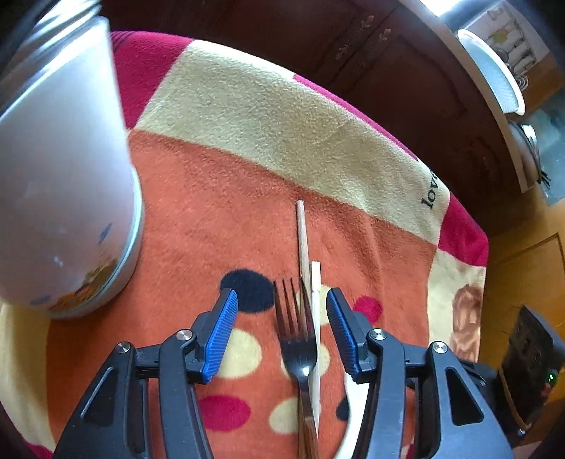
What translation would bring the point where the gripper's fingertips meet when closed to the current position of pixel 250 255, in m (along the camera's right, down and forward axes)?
(-0.020, -0.023, 0.008)

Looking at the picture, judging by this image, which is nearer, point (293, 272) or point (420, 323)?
point (293, 272)

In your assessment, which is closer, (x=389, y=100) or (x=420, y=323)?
(x=420, y=323)

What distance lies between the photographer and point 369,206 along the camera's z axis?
0.189m

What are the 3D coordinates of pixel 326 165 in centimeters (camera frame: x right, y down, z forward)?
(3.6, -6.0, 17.0)

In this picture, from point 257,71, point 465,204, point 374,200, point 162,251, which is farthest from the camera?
point 465,204

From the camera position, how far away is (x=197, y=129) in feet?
0.441

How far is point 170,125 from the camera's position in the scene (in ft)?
0.418

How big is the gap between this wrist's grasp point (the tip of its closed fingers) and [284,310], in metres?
0.014

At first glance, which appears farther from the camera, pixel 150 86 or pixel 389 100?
pixel 389 100

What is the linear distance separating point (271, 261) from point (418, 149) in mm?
674

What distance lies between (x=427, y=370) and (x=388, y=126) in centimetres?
64.4

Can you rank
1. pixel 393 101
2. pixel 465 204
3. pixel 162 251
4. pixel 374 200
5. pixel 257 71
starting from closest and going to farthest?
pixel 162 251 → pixel 257 71 → pixel 374 200 → pixel 393 101 → pixel 465 204

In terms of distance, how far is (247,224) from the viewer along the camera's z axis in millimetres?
143

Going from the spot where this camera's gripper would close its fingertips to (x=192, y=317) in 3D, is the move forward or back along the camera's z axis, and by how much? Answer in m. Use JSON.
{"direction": "back", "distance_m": 0.021}

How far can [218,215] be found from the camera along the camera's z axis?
136mm

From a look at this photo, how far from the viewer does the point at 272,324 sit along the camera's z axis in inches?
5.08

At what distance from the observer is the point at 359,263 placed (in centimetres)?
17.8

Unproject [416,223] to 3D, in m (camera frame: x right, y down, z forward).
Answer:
(0.150, -0.015, 0.211)

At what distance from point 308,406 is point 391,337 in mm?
83

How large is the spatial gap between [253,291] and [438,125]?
684 millimetres

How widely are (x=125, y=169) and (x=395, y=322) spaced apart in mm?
230

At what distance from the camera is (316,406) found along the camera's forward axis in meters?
0.113

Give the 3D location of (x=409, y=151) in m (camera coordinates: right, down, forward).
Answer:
(0.141, -0.096, 0.198)

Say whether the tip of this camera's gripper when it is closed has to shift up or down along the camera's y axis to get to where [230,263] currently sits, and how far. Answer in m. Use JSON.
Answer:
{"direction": "up", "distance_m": 0.018}

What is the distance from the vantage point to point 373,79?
0.404 metres

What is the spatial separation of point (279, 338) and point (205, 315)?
0.186ft
